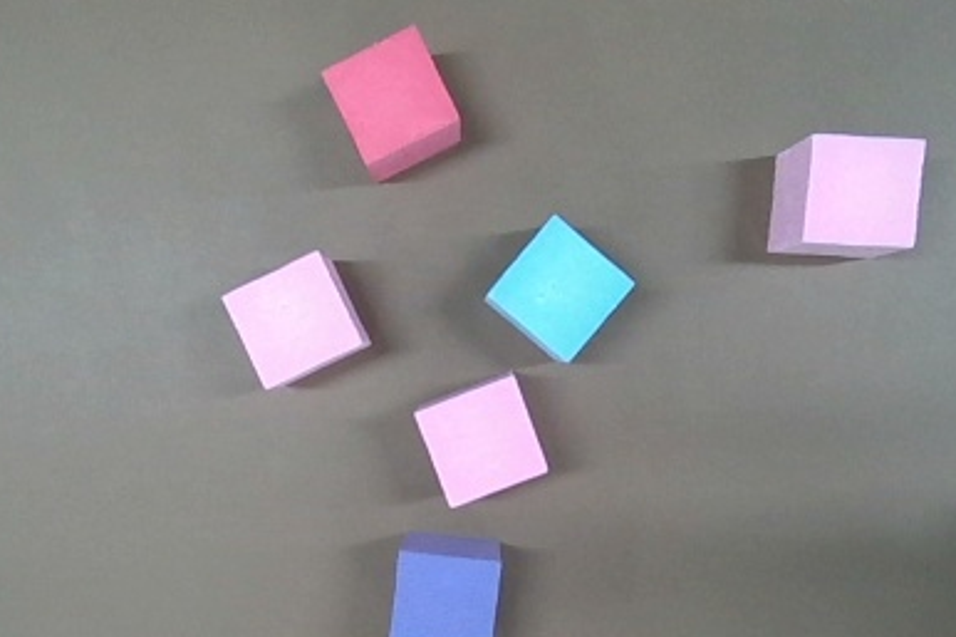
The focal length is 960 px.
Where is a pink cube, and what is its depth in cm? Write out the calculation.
Position in the image: (295, 320)
Edges: (245, 344), (346, 296)
Size in pixels = sqrt((346 - 245)^2 + (344 - 296)^2) = 112 px
True size: about 6.5 cm
Distance = focal length * true size / size in pixels = 960 * 6.5 / 112 = 55.7 cm
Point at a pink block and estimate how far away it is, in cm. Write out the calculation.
Position in the image: (399, 115)
Edges: (347, 128), (442, 80)
Size in pixels = sqrt((442 - 347)^2 + (128 - 80)^2) = 106 px
True size: about 6.0 cm
Distance = focal length * true size / size in pixels = 960 * 6.0 / 106 = 54.3 cm
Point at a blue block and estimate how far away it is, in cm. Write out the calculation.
Position in the image: (560, 288)
Edges: (525, 331), (595, 248)
Size in pixels = sqrt((595 - 525)^2 + (331 - 248)^2) = 109 px
True size: about 6.1 cm
Distance = focal length * true size / size in pixels = 960 * 6.1 / 109 = 53.7 cm
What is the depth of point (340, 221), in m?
0.61
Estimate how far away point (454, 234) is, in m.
0.60
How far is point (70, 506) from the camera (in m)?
0.63
